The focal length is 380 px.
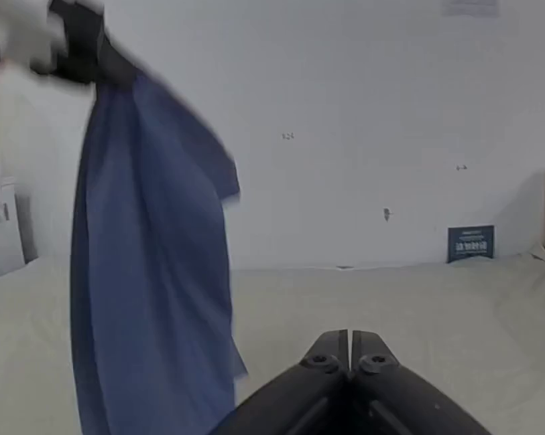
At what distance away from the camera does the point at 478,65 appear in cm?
110.2

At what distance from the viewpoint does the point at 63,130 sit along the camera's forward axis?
1.509 metres

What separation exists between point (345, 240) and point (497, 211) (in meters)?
0.560

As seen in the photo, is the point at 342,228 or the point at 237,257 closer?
the point at 342,228

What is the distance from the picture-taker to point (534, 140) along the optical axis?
1.107 m

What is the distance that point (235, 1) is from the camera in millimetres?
1241

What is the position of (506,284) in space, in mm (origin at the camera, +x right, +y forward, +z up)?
(645, 924, -207)

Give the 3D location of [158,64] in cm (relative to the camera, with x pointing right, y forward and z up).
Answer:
(-45.6, 135.1, 56.2)

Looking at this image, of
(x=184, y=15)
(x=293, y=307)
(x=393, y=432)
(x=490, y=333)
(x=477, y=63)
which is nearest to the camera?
(x=393, y=432)

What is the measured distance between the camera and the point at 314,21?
47.16 inches

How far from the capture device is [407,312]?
0.876 metres

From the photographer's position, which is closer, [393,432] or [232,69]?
[393,432]

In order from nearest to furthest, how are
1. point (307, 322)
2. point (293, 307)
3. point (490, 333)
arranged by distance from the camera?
point (490, 333), point (307, 322), point (293, 307)

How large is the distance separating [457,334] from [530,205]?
0.745 metres

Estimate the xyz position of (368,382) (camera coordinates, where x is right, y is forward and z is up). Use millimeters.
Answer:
(21, 86, -41)

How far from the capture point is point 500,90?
1.102 metres

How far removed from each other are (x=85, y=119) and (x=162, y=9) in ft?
1.810

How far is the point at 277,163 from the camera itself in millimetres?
1322

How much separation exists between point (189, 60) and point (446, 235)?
113.7cm

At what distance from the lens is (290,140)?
129.8 centimetres

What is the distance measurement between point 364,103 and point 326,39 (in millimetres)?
263

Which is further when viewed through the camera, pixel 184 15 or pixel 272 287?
pixel 184 15

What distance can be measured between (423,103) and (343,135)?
0.299m
